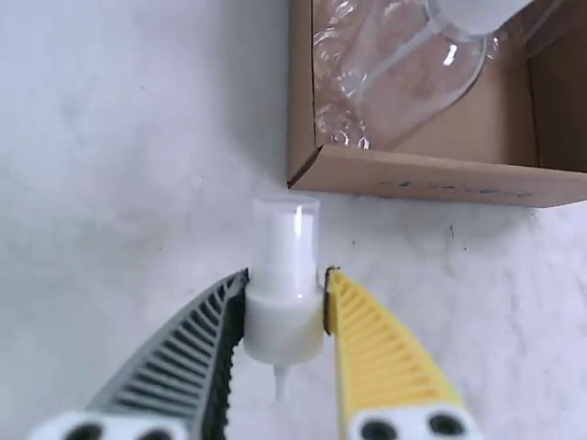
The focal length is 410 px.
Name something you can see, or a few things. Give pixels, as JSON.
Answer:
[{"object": "clear bottle", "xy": [413, 64]}]

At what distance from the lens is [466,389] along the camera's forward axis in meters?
0.233

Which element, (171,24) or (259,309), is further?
(171,24)

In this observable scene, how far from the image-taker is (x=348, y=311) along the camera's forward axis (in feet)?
0.371

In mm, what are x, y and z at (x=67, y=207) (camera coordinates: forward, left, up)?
(202, 110, 7)

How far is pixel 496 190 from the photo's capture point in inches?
9.19

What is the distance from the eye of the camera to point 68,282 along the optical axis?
193 millimetres

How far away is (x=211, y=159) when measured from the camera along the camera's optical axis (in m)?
0.223

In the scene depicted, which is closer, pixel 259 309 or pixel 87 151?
pixel 259 309

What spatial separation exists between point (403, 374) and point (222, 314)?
4.7cm

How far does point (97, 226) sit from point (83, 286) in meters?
0.029

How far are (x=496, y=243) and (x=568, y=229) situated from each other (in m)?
0.056

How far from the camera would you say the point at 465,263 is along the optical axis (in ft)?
0.829

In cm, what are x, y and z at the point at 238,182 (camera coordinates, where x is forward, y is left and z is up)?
(22.4, 3.1, 2.2)

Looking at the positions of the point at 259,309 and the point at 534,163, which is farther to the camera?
the point at 534,163

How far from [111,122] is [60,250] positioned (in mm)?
71

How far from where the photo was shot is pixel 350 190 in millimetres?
238

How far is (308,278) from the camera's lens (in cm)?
12.0
